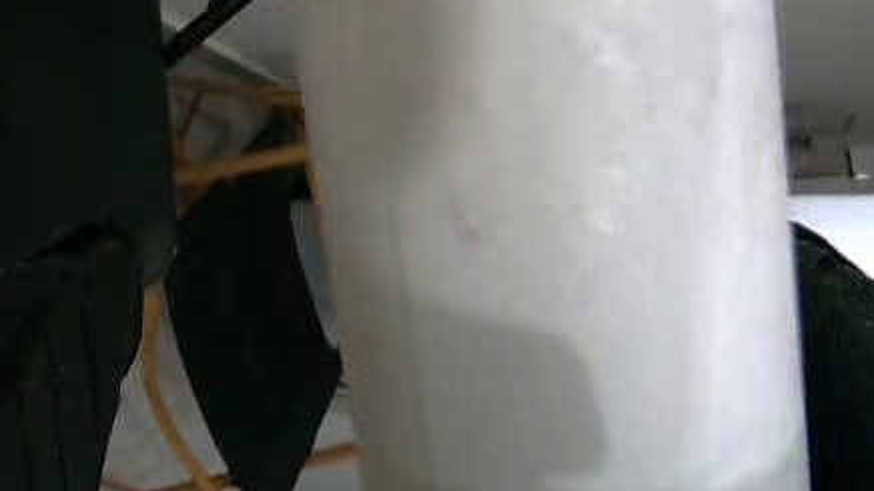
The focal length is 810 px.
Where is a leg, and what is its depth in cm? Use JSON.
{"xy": [538, 193], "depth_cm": 6.1}
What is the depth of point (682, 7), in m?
0.06
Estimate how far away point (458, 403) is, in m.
0.07
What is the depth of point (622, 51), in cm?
6.1
